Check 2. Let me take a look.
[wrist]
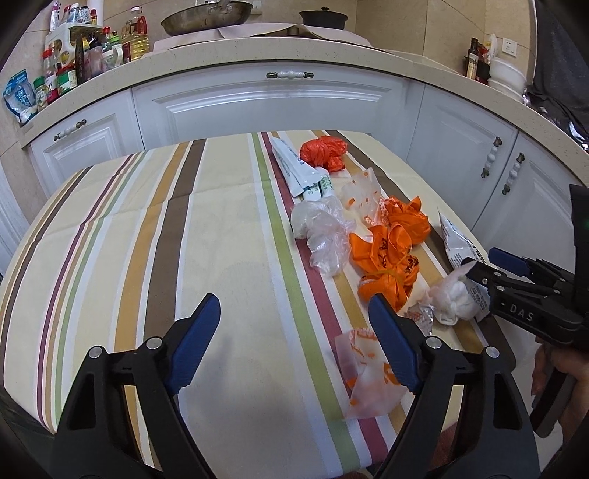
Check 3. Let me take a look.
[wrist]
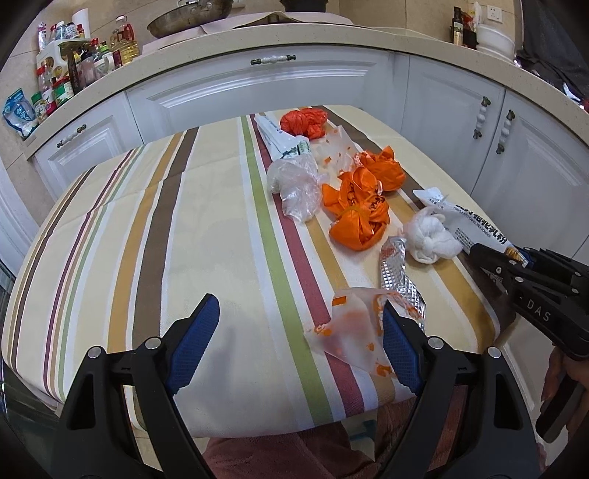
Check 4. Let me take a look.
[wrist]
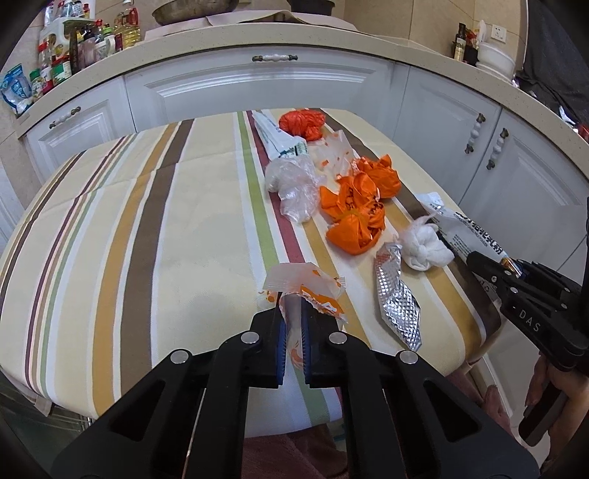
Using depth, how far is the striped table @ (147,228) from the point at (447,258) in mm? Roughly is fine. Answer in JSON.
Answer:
{"estimate_mm": 283}
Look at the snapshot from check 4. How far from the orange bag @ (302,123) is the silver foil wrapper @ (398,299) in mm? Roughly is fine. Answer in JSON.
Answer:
{"estimate_mm": 271}
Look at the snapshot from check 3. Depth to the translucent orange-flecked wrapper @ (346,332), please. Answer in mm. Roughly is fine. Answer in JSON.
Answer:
{"estimate_mm": 117}
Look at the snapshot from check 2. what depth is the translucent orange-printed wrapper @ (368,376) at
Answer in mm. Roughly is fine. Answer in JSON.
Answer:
{"estimate_mm": 103}
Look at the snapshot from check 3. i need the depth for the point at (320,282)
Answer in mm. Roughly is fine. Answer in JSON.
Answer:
{"estimate_mm": 167}
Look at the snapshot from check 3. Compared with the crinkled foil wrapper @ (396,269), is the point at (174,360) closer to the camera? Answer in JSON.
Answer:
{"estimate": true}
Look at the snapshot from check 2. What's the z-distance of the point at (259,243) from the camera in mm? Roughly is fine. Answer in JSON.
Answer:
{"estimate_mm": 220}
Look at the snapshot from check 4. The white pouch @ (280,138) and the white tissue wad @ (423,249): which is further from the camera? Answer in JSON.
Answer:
{"estimate": "white pouch"}
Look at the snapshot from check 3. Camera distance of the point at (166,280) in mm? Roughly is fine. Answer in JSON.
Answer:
{"estimate_mm": 175}
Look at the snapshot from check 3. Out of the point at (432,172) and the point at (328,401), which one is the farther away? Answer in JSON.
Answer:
{"estimate": "point at (432,172)"}
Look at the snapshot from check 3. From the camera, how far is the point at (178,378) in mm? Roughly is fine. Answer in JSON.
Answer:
{"estimate_mm": 62}
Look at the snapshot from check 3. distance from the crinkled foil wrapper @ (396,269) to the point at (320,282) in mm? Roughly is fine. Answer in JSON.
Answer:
{"estimate_mm": 57}
